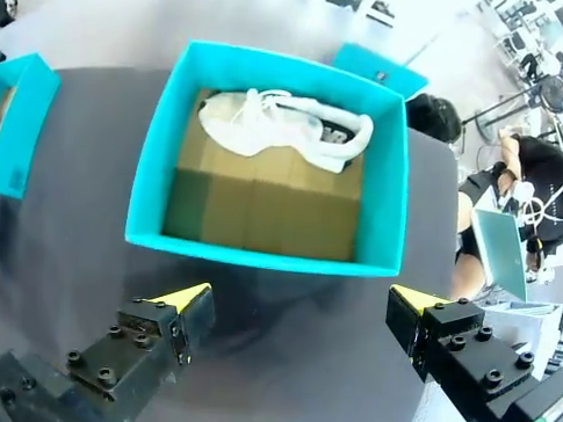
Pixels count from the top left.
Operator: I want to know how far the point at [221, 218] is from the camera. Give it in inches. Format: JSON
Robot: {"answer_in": 16.2}
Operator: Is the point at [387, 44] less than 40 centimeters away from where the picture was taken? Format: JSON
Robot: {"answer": false}
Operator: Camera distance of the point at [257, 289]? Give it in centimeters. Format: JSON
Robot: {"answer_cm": 41.6}
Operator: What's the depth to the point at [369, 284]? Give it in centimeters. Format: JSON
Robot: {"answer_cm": 45.8}
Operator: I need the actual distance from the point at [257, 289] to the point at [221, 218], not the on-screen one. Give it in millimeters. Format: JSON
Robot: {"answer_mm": 139}
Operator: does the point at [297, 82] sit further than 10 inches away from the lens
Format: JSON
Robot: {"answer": true}
